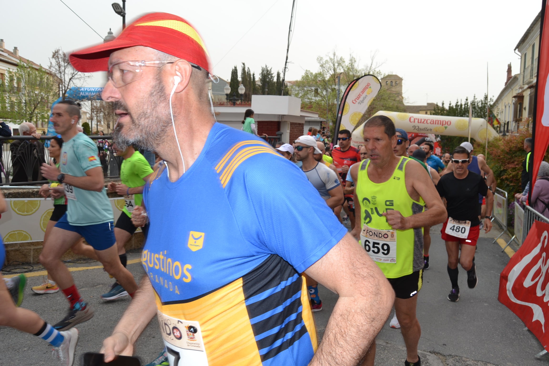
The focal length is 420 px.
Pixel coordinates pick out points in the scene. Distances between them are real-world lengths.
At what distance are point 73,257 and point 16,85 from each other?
5021 centimetres

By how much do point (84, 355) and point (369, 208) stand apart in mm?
2855

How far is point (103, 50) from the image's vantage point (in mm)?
1414

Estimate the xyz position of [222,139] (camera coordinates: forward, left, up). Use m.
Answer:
(1.35, 0.17, 0.14)

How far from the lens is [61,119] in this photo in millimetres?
4422

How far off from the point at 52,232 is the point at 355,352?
4210 millimetres

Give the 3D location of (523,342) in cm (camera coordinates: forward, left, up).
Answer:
(430, -254, -162)

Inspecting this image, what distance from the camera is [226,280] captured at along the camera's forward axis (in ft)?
3.90

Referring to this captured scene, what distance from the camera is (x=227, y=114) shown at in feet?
86.4

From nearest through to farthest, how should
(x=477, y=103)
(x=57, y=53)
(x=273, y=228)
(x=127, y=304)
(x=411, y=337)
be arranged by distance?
(x=273, y=228)
(x=411, y=337)
(x=127, y=304)
(x=57, y=53)
(x=477, y=103)

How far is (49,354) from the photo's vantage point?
378 cm

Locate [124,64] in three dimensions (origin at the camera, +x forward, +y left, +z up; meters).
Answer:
(1.43, 0.51, 0.40)

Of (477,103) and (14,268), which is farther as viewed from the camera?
(477,103)

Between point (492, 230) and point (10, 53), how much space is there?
74725mm

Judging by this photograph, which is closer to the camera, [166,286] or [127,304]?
[166,286]

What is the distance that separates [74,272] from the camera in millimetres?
6156

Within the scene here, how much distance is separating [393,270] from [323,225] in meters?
2.75

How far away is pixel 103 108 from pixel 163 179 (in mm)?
32340

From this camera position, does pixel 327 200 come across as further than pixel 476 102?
No

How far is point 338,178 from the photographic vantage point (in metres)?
6.29

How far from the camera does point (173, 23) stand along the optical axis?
1.40 meters

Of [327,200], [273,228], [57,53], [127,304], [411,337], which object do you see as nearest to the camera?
[273,228]

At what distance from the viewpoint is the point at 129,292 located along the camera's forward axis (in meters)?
4.53
